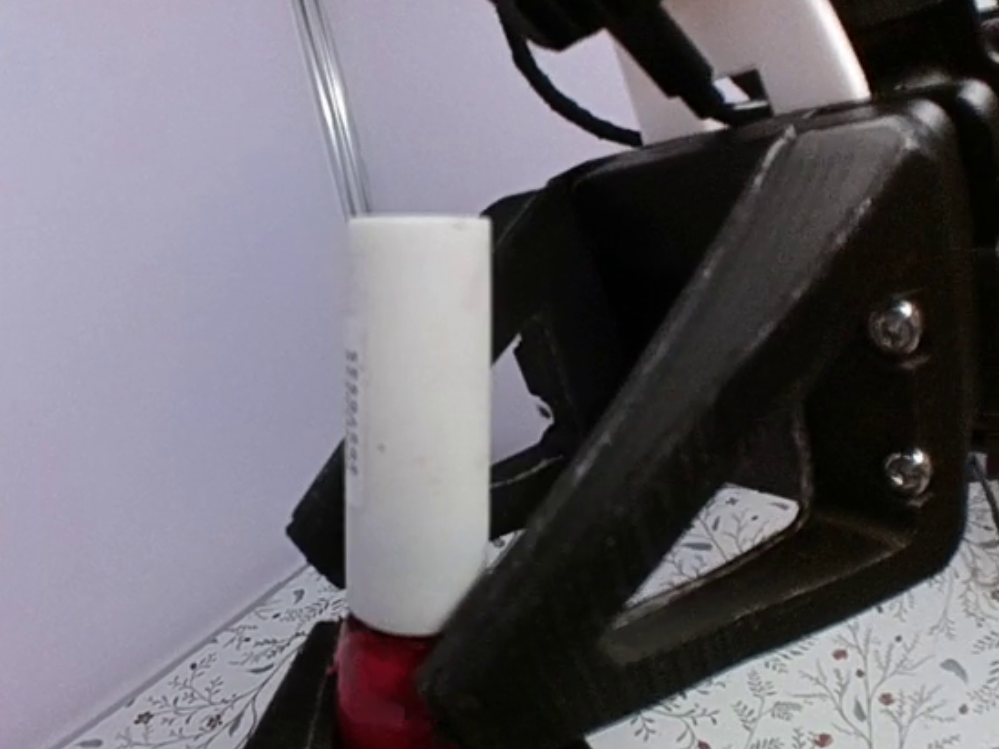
Determine the physical width of the white cap located at x=422, y=268.

Probably around 14 mm.

Depth estimate for the white cap located at x=422, y=268, please.

About 57 mm from the camera.

